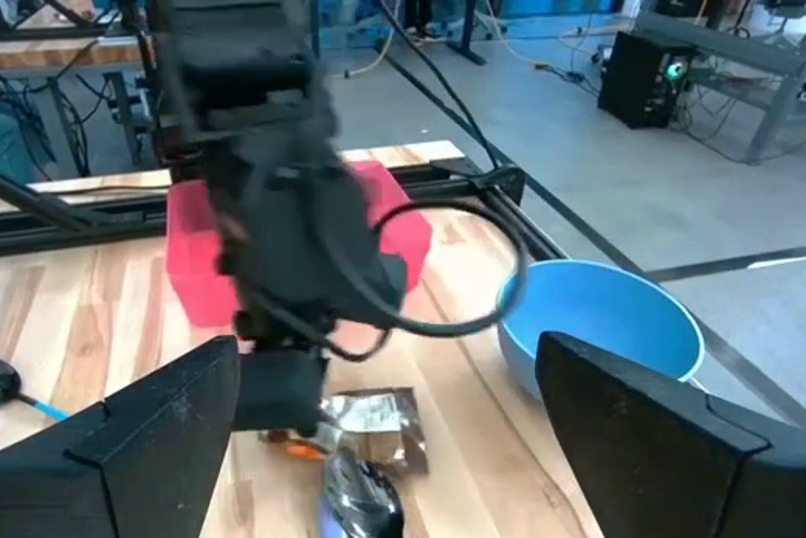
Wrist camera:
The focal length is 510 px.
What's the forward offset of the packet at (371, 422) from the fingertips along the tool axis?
20.6 centimetres
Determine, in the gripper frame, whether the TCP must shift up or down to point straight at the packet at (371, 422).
down
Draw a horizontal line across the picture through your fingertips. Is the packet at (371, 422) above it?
no
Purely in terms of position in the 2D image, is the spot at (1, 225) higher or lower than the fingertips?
higher
